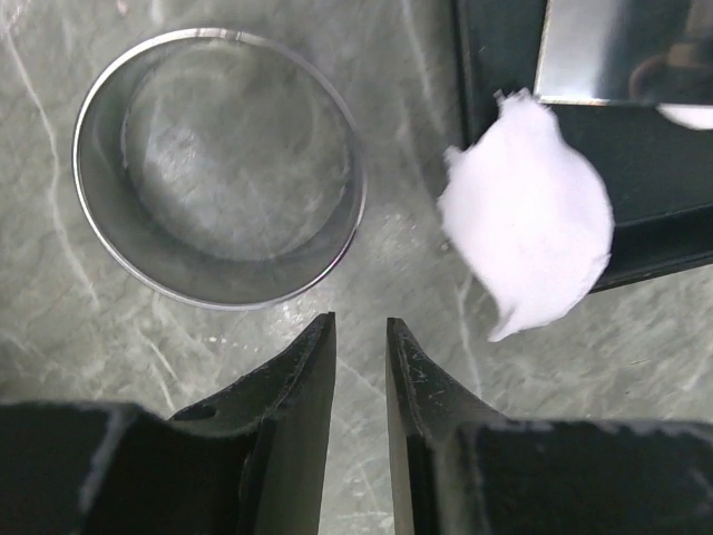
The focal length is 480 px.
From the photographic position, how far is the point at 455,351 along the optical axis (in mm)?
217

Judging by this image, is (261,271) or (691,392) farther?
(691,392)

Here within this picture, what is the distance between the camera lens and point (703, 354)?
239 mm

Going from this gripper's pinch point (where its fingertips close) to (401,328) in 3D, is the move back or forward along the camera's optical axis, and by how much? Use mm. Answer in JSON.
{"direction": "back", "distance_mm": 20}

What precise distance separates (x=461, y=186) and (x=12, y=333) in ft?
0.576

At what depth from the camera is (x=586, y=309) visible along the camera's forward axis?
21.7cm

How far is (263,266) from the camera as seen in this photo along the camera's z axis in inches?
7.47

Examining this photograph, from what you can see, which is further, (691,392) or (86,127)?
(691,392)

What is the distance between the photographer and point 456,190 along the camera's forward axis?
159mm

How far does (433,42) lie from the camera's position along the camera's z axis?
164mm

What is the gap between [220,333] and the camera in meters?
0.199

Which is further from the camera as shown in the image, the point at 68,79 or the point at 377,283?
the point at 377,283

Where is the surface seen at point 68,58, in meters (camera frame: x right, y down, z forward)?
(-0.090, -0.065, 0.154)

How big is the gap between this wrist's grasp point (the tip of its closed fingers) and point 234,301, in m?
0.055

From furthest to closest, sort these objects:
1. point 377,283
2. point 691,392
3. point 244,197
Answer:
point 691,392 → point 377,283 → point 244,197

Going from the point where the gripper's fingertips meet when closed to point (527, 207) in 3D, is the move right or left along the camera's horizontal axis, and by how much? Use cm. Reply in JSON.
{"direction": "right", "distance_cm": 5.4}

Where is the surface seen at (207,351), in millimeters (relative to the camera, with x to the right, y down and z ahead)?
(-61, 35, 201)

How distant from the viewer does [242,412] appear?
0.076m

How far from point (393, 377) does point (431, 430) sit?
0.029m

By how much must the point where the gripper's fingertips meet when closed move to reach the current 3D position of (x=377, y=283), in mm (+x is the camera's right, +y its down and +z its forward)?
(7, -12, 49)

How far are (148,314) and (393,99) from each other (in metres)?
0.124

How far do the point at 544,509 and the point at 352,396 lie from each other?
19.6cm

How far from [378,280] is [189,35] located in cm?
10.8

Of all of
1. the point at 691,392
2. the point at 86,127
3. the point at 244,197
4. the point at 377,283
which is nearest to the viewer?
the point at 86,127

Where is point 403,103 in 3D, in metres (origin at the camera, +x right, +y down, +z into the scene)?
(0.017, -0.059, 0.171)

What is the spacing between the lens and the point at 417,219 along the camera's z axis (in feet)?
0.622

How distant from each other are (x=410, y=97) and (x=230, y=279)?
3.80 inches
